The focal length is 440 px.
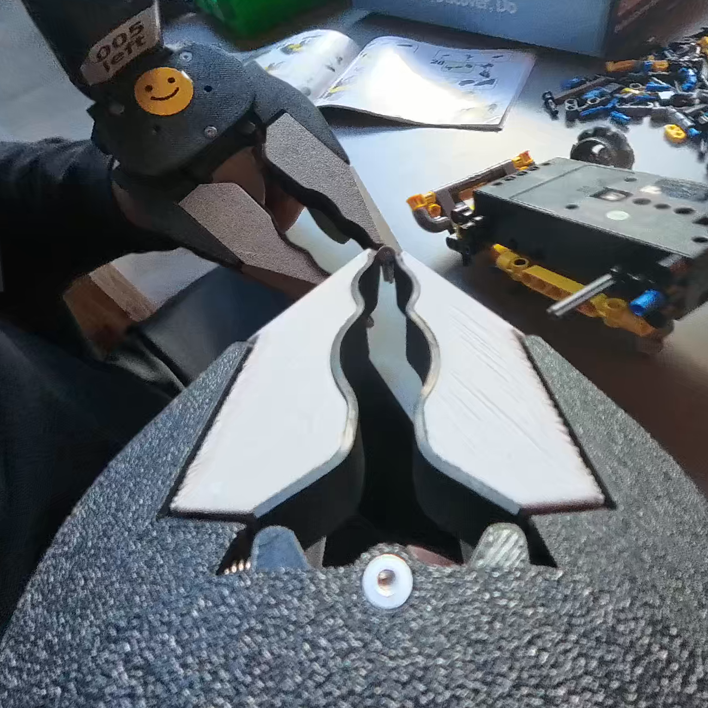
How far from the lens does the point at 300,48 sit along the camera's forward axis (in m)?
0.409

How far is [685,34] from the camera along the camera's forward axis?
30.6cm

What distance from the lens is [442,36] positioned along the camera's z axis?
401mm

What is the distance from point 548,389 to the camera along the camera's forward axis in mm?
82

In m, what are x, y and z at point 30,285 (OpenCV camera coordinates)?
(-0.254, -0.059, 0.369)

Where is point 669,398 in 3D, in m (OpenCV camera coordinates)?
(0.132, 0.017, 0.175)

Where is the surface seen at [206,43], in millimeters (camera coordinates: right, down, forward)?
(-193, -415, 552)

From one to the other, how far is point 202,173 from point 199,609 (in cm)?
19.3

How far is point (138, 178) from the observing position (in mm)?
197

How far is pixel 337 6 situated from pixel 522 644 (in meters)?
0.671

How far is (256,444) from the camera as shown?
0.077 meters

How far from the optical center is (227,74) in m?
0.199

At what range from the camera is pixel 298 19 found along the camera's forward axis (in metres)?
0.522

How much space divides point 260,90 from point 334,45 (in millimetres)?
275

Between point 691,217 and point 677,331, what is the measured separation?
7.0 centimetres

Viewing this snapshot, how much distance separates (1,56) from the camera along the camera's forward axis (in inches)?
137.60
